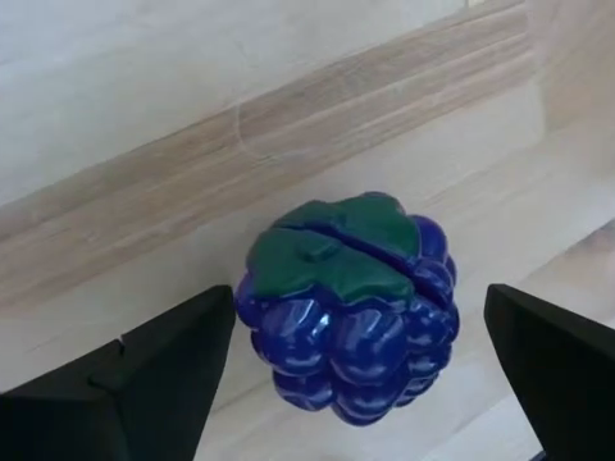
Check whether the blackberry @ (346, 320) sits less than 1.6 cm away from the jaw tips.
no
